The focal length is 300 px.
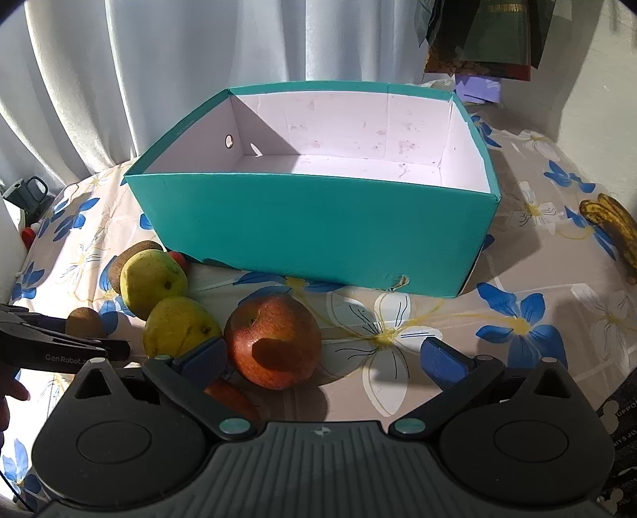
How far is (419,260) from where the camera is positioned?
0.208m

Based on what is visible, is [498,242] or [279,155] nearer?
[498,242]

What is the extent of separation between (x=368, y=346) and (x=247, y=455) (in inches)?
7.08

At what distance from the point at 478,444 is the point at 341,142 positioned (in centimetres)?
37.6

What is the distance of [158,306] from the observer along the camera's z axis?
18.3 centimetres

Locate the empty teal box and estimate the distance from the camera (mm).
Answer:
(319, 223), 201 mm

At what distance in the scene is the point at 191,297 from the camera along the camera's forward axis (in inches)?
10.12

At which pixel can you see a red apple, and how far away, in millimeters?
[275,345], 172 millimeters

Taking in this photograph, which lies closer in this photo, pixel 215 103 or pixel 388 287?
pixel 388 287

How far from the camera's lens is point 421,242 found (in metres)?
0.193

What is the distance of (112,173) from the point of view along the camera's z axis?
44.7 cm

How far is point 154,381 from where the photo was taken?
7.0 cm

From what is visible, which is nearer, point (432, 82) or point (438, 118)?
point (438, 118)

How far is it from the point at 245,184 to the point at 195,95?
0.407 meters

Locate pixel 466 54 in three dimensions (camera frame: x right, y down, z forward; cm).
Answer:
(20.5, -30.5, 30.4)

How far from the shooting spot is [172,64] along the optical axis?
0.374 meters

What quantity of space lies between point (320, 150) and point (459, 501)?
0.400 metres

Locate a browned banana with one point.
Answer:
(613,231)

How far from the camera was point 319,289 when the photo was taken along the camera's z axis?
0.253 meters

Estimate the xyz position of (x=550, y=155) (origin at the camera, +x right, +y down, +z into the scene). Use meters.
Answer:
(0.398, -0.197, 0.378)
